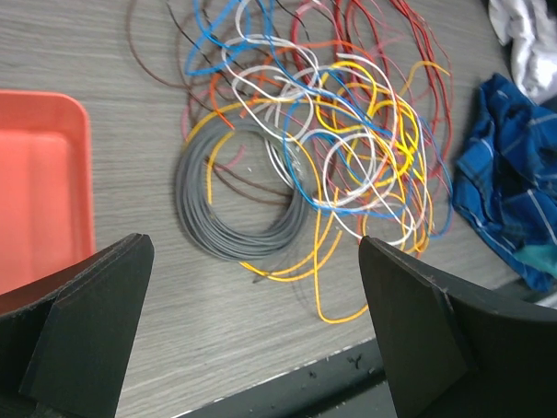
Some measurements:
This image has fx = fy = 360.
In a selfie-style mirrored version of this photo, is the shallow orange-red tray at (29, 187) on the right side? yes
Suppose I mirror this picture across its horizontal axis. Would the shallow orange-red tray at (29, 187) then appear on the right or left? left
